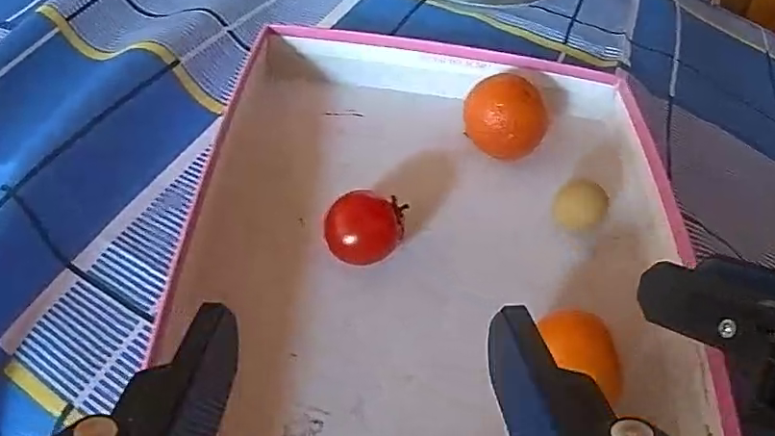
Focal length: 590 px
(1) If a person described the small pale fruit near (582, 205) as being to the left of the tomato near (362, 227) here, did they get it right?
Solution: no
(2) If this photo were flipped left to right, would the tomato near (362, 227) appear to the right or left of the orange near (501, 110)?
Solution: right
